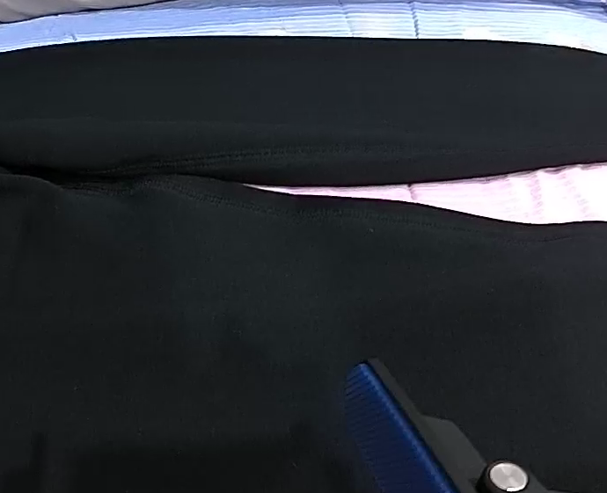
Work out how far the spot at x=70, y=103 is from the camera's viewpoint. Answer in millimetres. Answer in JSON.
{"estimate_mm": 317}

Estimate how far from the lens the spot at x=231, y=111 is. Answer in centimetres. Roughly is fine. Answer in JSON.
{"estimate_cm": 32}

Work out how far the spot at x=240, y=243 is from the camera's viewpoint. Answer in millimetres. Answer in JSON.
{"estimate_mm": 243}

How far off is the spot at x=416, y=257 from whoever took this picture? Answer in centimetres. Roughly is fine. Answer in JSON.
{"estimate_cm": 25}

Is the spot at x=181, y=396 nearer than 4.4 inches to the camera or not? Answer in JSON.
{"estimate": false}

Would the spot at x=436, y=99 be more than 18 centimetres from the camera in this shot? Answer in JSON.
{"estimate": true}

